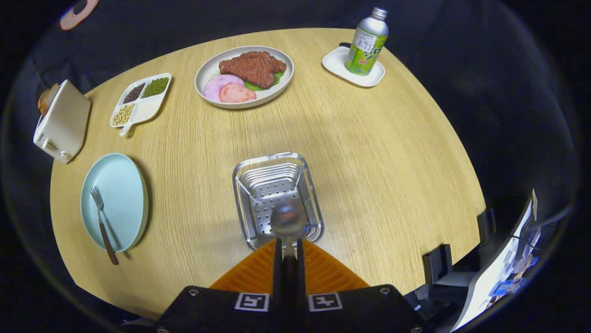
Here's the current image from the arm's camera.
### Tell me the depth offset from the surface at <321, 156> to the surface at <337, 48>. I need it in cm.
10.6

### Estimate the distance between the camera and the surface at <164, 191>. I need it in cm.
28.9

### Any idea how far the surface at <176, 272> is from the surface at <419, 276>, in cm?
41.4

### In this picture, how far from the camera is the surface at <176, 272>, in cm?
23.8

